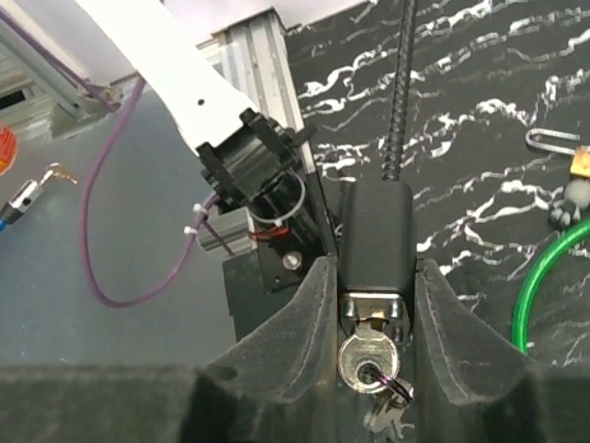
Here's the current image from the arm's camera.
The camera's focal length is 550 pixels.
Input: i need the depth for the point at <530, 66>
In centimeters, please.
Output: 58.1
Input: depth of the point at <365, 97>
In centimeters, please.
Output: 65.0
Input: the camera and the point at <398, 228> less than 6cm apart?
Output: No.
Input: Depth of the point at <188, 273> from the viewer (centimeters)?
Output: 62.5
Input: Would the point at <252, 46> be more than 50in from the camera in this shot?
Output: No.
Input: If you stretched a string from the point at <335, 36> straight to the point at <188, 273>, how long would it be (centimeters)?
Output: 35.5
